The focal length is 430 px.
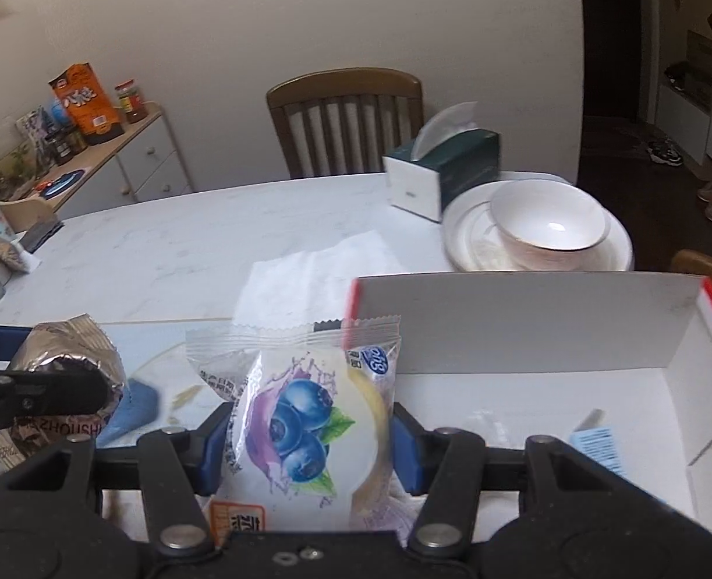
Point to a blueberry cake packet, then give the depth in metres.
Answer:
(304, 430), 0.114 metres

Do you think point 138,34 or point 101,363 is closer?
point 101,363

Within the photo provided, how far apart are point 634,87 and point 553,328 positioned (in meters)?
3.03

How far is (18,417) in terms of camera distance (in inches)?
4.99

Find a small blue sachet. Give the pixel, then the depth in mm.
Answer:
(604, 445), 252 mm

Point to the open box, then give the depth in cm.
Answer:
(525,320), 30.9 cm

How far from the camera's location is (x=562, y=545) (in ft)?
0.16

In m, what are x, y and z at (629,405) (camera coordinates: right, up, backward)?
(0.232, -0.092, -0.304)

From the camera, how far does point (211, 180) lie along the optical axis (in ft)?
4.58

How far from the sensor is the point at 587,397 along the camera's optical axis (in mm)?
318

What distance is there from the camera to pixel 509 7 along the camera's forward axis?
3.115ft

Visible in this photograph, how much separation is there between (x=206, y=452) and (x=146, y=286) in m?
0.49

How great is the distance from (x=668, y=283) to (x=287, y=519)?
0.31 meters

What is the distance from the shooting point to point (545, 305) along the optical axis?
0.30m

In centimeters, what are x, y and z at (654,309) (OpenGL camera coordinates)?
(23.5, -1.2, -28.2)

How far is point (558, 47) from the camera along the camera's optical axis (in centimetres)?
100.1

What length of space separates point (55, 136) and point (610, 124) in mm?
3023

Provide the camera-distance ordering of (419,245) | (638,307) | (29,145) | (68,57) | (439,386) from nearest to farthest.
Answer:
(638,307)
(439,386)
(419,245)
(29,145)
(68,57)

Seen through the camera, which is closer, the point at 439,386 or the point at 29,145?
the point at 439,386

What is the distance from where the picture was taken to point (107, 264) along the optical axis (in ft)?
1.94
